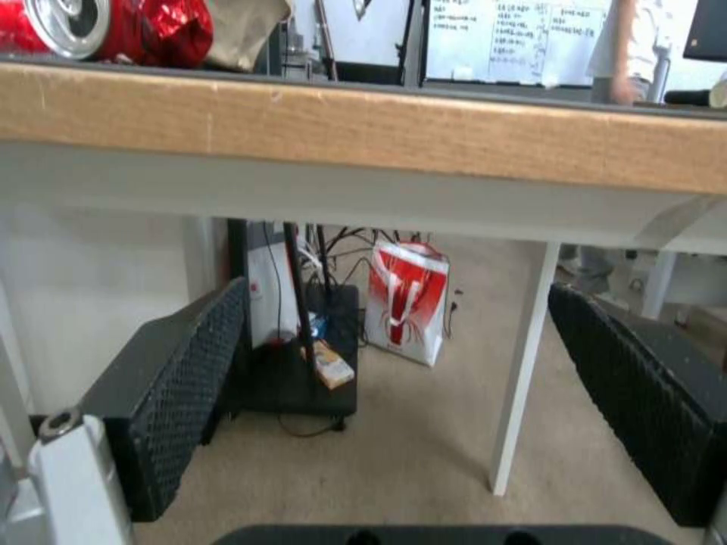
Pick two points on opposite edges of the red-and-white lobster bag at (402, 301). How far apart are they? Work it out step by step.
Actual span ≈ 28.7 cm
Opposite edges: (368, 298), (444, 306)
Apparent span = √((444 − 368)² + (306 − 298)²) = 76 px
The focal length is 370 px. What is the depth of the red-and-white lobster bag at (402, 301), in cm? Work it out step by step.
Depth = focal length × actual span ÷ apparent span = 370 × 28.7 ÷ 76 = 139.7 cm
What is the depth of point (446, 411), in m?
1.201
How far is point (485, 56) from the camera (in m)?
2.374
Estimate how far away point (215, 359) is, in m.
0.092
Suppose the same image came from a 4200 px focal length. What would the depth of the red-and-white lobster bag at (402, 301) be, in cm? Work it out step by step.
Depth = focal length × actual span ÷ apparent span = 4200 × 28.7 ÷ 76 = 1586.1 cm
